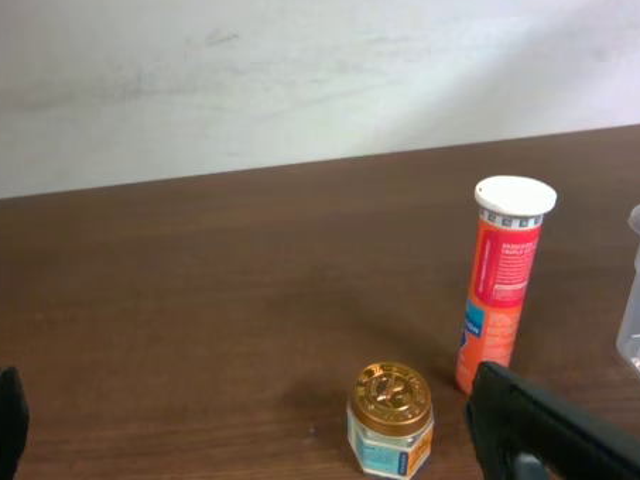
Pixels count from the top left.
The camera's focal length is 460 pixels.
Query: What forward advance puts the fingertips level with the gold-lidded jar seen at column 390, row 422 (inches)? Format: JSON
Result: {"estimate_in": 3.2}
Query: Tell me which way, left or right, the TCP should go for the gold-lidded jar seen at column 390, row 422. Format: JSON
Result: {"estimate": "right"}
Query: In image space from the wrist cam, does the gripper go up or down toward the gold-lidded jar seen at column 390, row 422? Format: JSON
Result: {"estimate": "down"}
